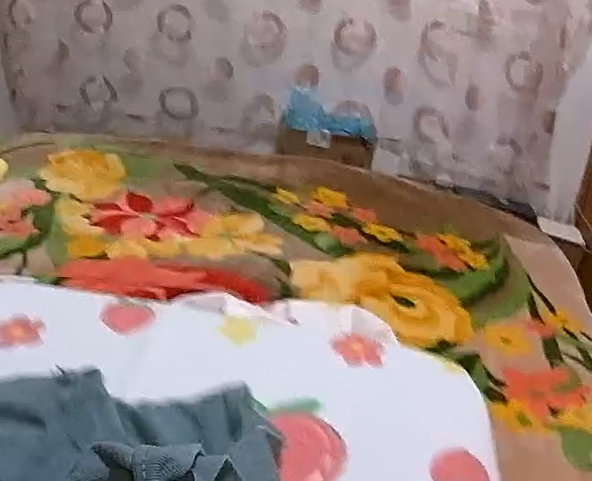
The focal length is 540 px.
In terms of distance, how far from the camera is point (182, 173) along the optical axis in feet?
3.839

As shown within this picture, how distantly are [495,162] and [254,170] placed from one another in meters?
1.073

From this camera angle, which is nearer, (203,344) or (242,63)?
(203,344)

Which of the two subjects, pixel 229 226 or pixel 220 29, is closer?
pixel 229 226

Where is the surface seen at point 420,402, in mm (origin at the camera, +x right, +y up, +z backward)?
(76, -91, -316)

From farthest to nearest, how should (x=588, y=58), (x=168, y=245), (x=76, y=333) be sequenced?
(x=588, y=58) → (x=168, y=245) → (x=76, y=333)

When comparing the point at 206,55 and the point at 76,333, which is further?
the point at 206,55

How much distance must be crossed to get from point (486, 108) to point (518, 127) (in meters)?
0.135

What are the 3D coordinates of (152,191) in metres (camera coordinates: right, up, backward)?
(-0.274, 0.099, -1.068)

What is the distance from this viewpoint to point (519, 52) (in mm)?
1793

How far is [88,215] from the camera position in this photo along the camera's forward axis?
36.82 inches

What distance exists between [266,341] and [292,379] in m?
0.038

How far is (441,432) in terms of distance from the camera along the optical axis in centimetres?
29.6

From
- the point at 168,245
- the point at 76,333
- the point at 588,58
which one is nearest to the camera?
the point at 76,333

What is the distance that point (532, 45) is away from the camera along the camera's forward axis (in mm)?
1778

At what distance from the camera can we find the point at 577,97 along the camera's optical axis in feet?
5.979

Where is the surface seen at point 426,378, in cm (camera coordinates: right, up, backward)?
(8.3, -8.1, -33.6)

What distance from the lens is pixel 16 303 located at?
0.347m

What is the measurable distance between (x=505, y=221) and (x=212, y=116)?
110.8cm

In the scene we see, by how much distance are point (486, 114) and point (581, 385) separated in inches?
52.67

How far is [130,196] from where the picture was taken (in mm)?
1025

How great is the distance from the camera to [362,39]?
184.2 cm

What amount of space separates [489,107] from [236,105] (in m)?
0.896
